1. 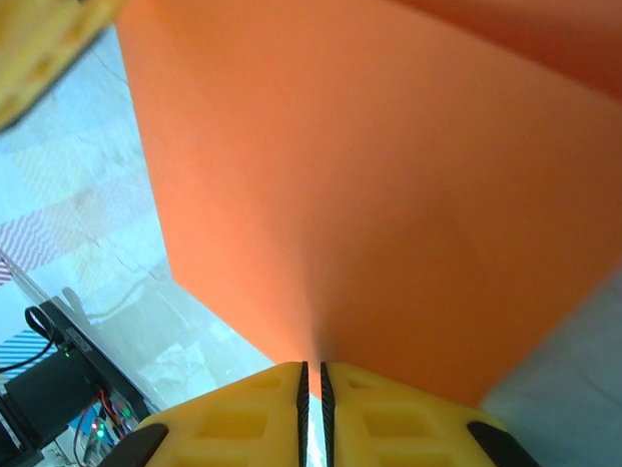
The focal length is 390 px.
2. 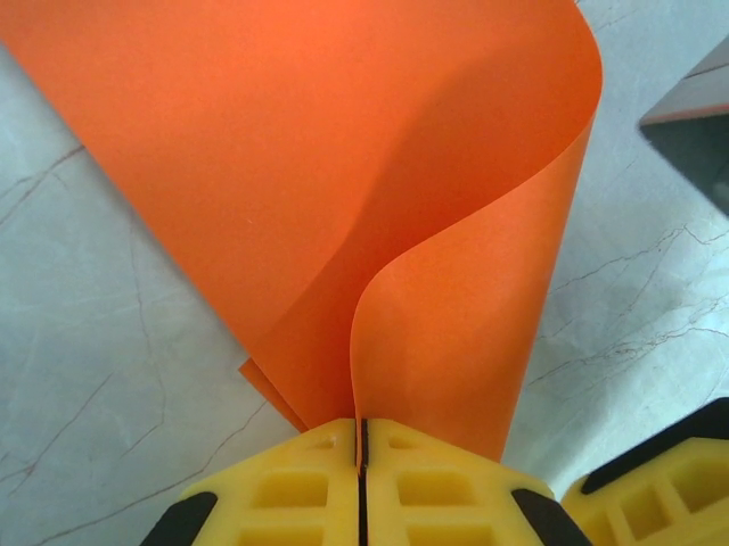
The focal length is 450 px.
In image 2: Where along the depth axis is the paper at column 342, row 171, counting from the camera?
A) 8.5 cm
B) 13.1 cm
A
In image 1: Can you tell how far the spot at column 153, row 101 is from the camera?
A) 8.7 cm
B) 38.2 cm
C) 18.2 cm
A
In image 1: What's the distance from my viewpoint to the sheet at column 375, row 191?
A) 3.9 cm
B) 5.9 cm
B
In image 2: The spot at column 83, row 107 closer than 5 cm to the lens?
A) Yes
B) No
B
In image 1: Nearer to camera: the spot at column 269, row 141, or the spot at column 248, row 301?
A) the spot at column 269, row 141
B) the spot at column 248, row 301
A
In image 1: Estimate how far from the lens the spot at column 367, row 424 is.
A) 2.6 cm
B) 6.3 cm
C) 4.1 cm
B
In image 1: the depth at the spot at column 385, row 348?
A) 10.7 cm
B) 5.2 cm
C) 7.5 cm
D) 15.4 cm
C
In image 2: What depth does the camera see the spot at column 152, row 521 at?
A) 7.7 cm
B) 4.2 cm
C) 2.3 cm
A
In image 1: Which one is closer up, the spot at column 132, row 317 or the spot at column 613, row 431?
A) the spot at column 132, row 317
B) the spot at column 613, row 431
B
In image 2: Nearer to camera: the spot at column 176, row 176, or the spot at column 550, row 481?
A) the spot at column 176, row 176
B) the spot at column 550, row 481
A
